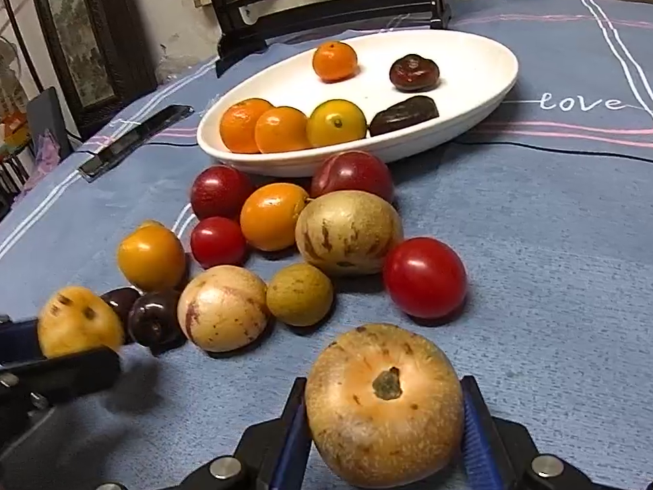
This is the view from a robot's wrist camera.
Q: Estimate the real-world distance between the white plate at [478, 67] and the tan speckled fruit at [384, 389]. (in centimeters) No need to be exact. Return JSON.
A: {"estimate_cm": 30}
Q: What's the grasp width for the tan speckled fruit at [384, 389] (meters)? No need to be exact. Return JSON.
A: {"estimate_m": 0.04}
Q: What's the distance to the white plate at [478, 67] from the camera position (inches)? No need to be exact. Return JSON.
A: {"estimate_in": 12}
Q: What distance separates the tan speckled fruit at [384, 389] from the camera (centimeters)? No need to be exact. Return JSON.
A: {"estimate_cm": 10}
